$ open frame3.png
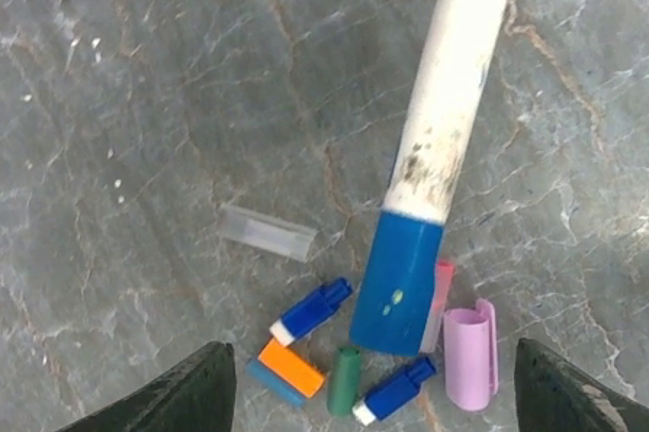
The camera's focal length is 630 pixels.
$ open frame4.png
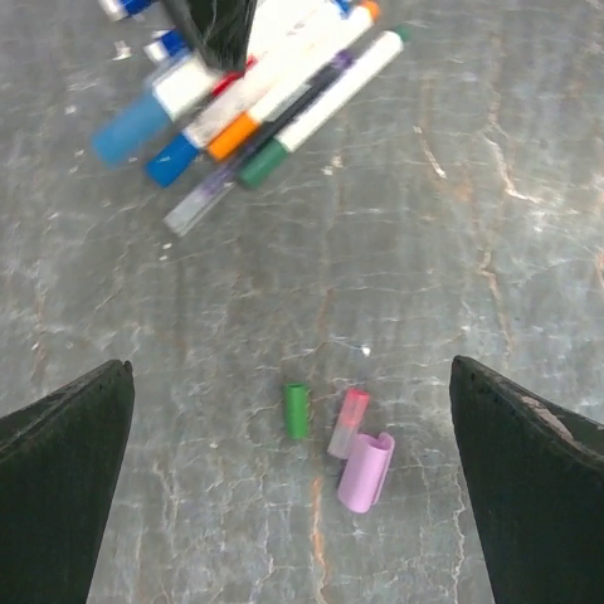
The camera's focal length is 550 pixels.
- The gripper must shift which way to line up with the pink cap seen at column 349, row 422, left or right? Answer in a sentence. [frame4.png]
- To grasp the pink cap seen at column 349, row 422, the jaws have to slide right.
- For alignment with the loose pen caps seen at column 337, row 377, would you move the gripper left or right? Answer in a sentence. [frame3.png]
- The loose pen caps seen at column 337, row 377 are positioned to the gripper's left.
